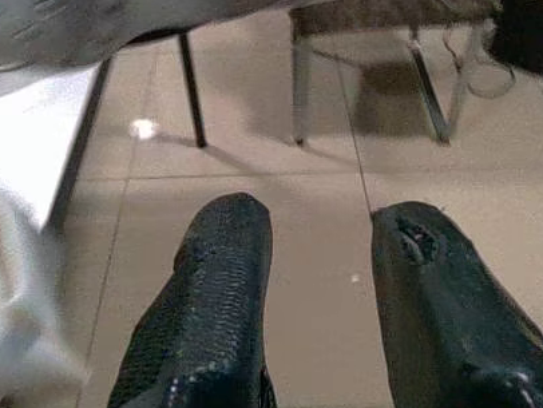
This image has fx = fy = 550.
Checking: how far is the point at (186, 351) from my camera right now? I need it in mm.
61 millimetres

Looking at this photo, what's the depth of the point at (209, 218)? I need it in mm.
87 millimetres

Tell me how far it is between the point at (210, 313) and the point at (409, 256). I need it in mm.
30 millimetres

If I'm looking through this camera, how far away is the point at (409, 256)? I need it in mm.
78 millimetres

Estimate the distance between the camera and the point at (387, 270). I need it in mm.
87 millimetres

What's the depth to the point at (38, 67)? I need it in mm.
137 millimetres

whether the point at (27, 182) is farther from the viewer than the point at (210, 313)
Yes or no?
yes

